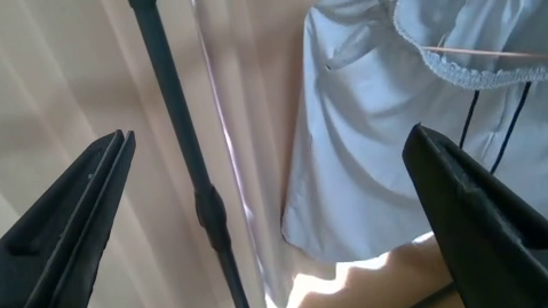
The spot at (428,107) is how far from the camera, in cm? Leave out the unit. 43.5
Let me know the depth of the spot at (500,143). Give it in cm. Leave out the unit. 41.4
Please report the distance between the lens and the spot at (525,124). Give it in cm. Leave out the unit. 39.2
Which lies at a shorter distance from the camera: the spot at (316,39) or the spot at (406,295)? spot at (316,39)
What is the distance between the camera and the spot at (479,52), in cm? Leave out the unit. 39.0
